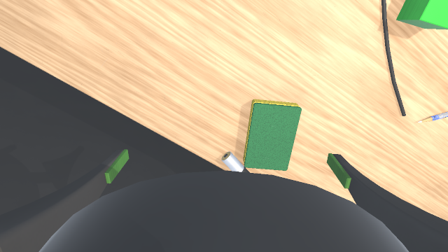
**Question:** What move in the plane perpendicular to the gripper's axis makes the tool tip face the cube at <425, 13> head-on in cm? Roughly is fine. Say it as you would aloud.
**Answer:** Right: twenty-four centimetres, up: seven centimetres

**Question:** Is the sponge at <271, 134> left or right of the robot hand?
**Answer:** Right

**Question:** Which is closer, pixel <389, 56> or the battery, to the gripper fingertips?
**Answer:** The battery

